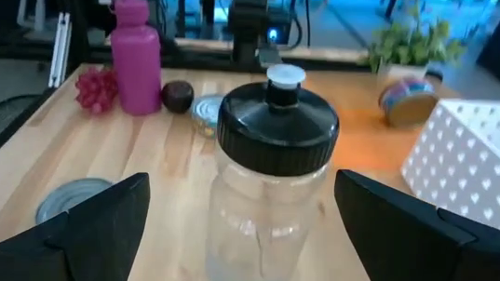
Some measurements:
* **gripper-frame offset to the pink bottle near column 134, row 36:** Left by 0.138 metres / up by 0.036 metres / forward by 0.369 metres.
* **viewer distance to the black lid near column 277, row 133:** 0.147 metres.
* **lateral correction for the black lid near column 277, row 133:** Right.
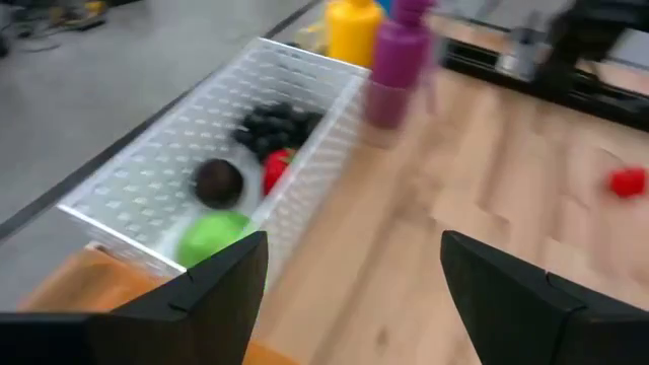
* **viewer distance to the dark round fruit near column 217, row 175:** 0.352 metres.
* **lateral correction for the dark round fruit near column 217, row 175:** Left.
